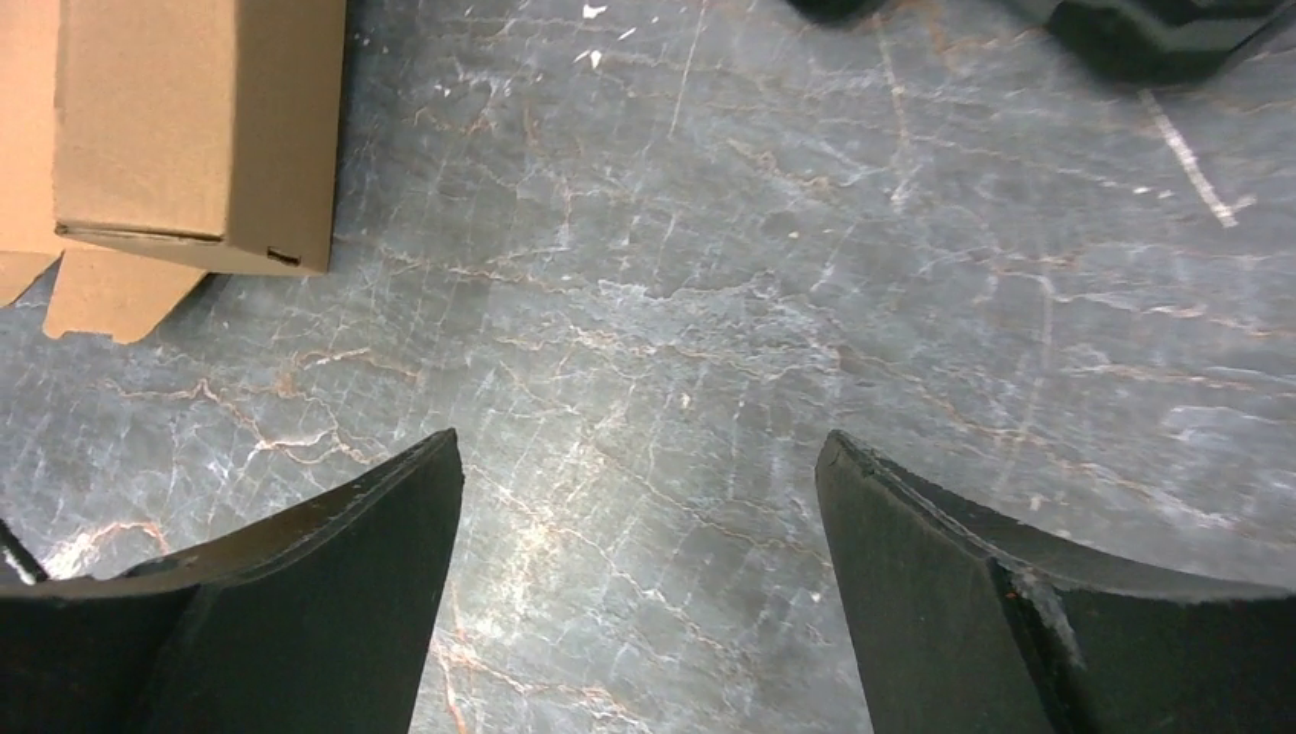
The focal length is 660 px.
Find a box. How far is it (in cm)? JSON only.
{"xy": [200, 83], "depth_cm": 20.7}
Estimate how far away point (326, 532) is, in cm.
8.8
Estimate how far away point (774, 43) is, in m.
0.267
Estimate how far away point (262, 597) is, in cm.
7.2
